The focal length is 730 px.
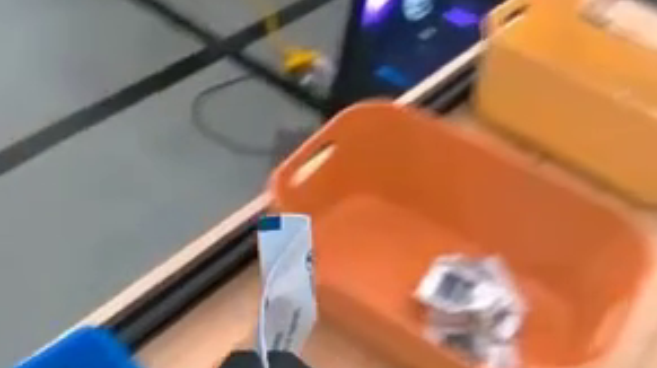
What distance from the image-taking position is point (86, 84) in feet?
6.353

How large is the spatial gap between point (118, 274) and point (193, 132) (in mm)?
507

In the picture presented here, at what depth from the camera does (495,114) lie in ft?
2.083

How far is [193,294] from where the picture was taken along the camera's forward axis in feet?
1.456

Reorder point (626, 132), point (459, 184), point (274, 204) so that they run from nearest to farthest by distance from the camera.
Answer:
point (274, 204) < point (459, 184) < point (626, 132)

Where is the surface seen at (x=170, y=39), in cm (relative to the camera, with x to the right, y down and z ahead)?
(-46.9, -42.3, 215.4)

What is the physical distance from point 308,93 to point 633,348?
1623 mm

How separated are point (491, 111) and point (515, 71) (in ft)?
0.145

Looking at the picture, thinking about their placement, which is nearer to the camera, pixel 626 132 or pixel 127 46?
pixel 626 132

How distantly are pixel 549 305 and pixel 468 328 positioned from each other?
0.065 m

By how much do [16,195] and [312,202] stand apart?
1.304m

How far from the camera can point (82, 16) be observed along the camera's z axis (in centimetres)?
216.7

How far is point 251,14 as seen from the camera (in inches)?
91.62

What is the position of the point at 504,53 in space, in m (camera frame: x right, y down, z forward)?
(0.129, -0.098, 0.601)

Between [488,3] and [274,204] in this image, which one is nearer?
[274,204]

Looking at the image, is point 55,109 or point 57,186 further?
point 55,109

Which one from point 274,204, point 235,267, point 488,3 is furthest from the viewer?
point 488,3

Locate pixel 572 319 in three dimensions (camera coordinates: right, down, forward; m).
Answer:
(0.152, 0.088, 0.491)

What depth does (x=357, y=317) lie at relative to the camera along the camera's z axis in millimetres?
432

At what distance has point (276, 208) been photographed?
0.439 m

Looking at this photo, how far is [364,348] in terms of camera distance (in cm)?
45.3

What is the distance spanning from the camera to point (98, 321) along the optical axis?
41.2 cm

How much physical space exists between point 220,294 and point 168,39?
1.804 m
